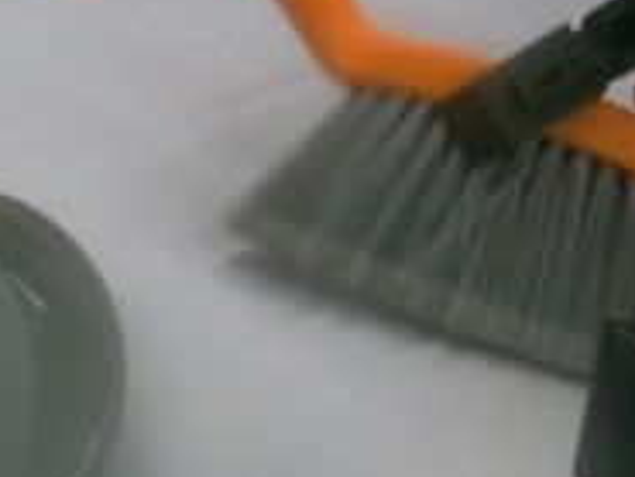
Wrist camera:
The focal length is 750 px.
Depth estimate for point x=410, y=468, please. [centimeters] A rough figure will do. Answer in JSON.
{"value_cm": 20}
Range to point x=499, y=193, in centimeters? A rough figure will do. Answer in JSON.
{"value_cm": 23}
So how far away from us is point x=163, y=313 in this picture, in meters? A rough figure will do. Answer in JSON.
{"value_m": 0.22}
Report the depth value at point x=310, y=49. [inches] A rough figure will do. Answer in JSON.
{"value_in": 9}
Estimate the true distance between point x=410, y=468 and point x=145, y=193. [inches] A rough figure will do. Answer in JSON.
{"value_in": 5}
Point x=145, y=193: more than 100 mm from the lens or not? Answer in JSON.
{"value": true}
